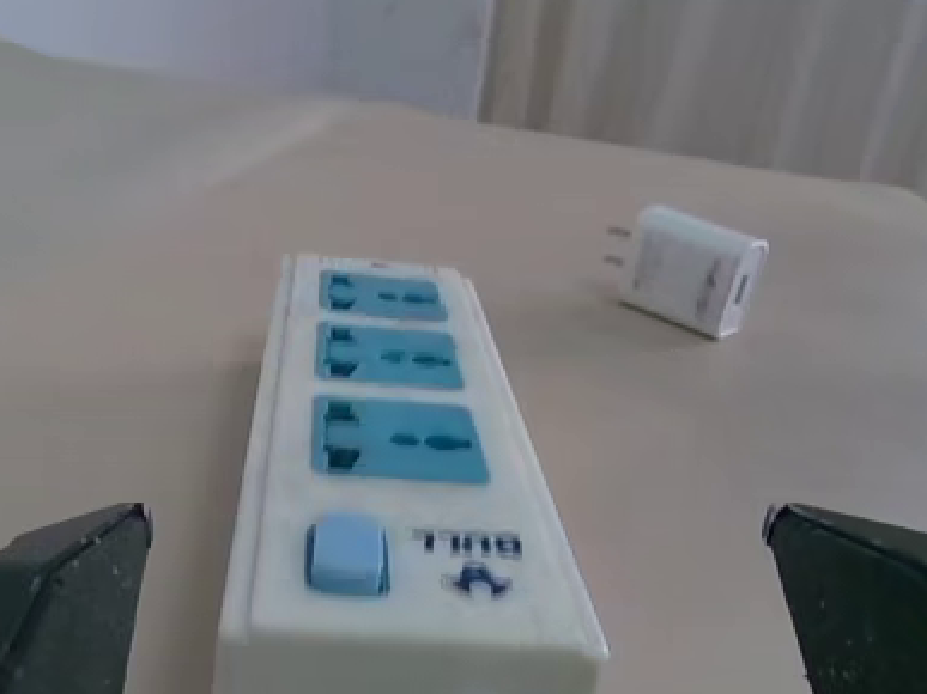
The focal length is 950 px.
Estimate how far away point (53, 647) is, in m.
0.075
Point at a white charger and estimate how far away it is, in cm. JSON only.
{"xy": [688, 266], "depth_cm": 34.4}
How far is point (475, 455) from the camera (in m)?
0.176
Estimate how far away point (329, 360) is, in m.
0.206
